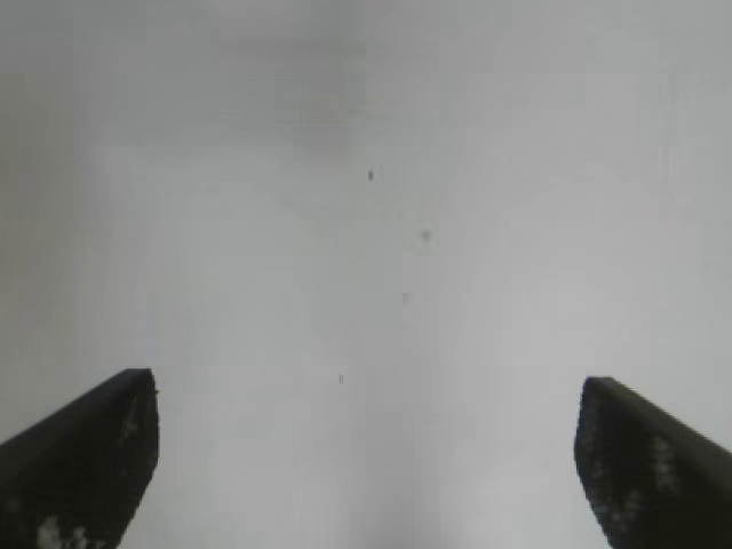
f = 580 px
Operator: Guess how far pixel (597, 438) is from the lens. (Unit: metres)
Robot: 0.11
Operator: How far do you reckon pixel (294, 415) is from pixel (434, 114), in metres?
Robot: 0.18
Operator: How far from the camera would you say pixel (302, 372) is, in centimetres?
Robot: 32
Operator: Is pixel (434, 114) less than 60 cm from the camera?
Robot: yes
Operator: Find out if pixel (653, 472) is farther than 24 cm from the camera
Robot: no
